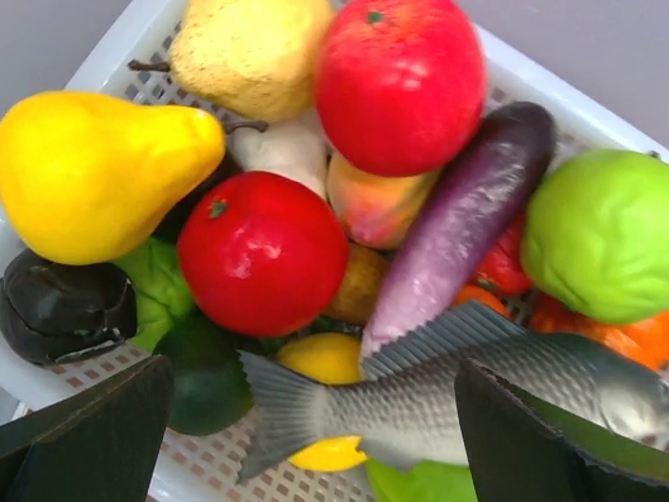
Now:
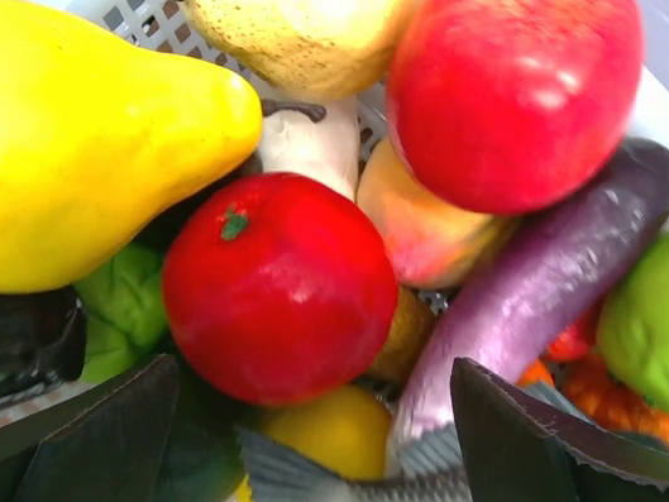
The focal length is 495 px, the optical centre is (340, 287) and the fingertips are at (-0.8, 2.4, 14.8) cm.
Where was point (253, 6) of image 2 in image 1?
[212, 66]
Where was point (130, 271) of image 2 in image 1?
[164, 261]
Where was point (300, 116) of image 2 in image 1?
[254, 131]
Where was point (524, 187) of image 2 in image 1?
[411, 150]
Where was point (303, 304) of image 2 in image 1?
[269, 256]
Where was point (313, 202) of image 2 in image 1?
[267, 186]
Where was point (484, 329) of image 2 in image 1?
[415, 262]
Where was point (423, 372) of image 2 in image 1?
[377, 304]
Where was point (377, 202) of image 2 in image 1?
[336, 187]
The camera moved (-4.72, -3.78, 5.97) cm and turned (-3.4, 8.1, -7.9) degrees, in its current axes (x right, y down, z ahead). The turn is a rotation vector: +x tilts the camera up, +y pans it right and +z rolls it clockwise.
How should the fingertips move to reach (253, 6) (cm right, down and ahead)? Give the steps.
Same point in image 1: (212, 66)
Lens distortion: small
With the camera's turn undone = (212, 66) rotated by (3.4, -8.1, 7.9) degrees = (166, -3)
Parallax in x = 166 − 253 = -87 px
Pixels from centre = 166 − 340 = -174 px
Depth = (focal length × move right − pixels from centre × move ahead) ÷ parallax = (495 × (-4.72) − (-174) × 5.97) ÷ (-87) = (-2336.4 − (-1038.78)) ÷ (-87) = -1297.62 ÷ (-87) = 14.9 cm
Right of the camera = (x − centre x) × depth ÷ focal length = (253 − 340) × 14.9 ÷ 495 = -2.6 cm
Down from the camera = (y − centre y) × depth ÷ focal length = (6 − 287) × 14.9 ÷ 495 = -8.5 cm
Offset = (right, down, depth) − fingertips = (-2.6, -8.5, 14.9) − (-0.8, 2.4, 14.8) = (-1.8, -10.9, 0.1) cm
Is that point where the fingertips would close? no
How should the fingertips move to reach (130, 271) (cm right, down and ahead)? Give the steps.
Same point in image 1: (164, 261)
Lens distortion: small
With the camera's turn undone = (164, 261) rotated by (3.4, -8.1, 7.9) degrees = (87, 198)
Parallax in y = 198 − 271 = -73 px
Pixels from centre = 198 − 287 = -89 px
Depth = (focal length × move down − pixels from centre × move ahead) ÷ parallax = (495 × (-3.78) − (-89) × 5.97) ÷ (-73) = (-1871.1 − (-531.33)) ÷ (-73) = -1339.77 ÷ (-73) = 18.4 cm
Right of the camera = (x − centre x) × depth ÷ focal length = (130 − 340) × 18.4 ÷ 495 = -7.8 cm
Down from the camera = (y − centre y) × depth ÷ focal length = (271 − 287) × 18.4 ÷ 495 = -0.6 cm
Offset = (right, down, depth) − fingertips = (-7.8, -0.6, 18.4) − (-0.8, 2.4, 14.8) = (-7.0, -3.0, 3.6) cm
Is that point where the fingertips would close? no
